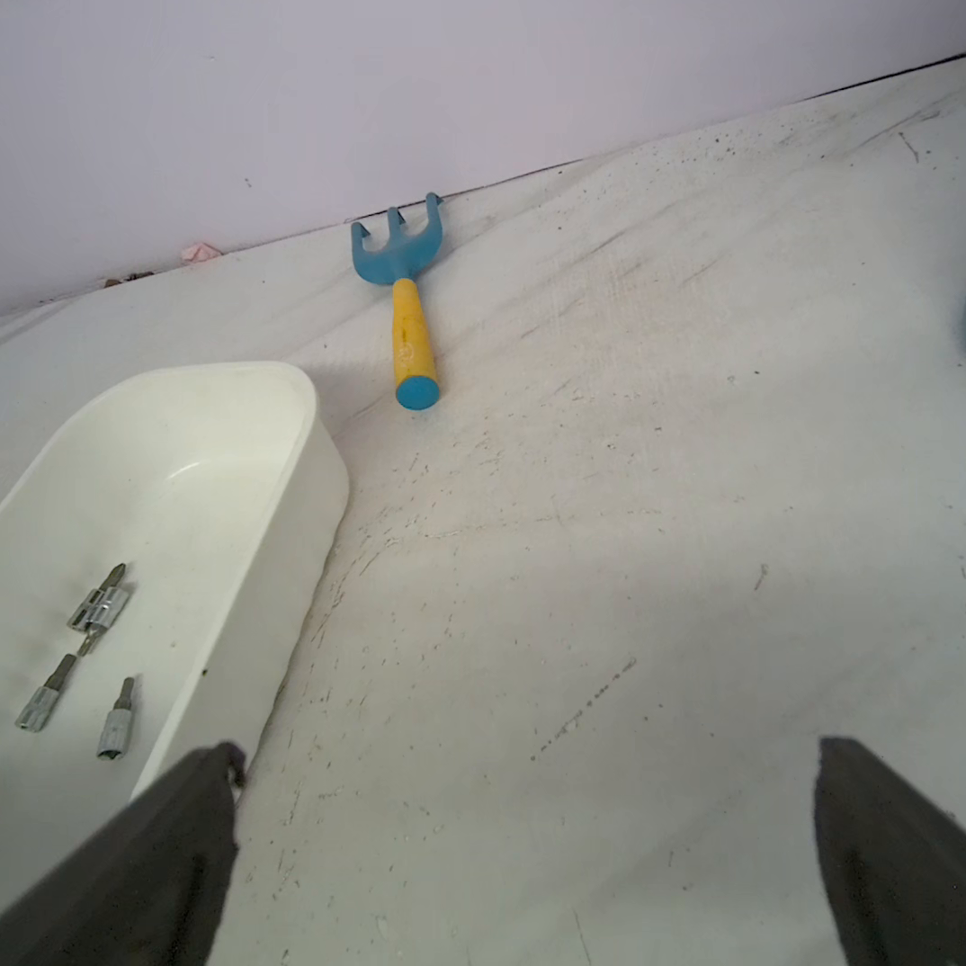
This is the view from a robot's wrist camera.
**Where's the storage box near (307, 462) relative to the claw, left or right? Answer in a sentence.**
Relative to the end effector, the storage box near (307, 462) falls on the left.

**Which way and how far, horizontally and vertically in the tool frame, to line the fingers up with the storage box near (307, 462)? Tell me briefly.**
It's 9.8 centimeters left and 4.8 centimeters down.

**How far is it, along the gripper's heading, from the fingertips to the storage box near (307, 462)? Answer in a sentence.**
The storage box near (307, 462) lies ahead of the gripper tips, along the gripper axis, by 17.8 centimeters.

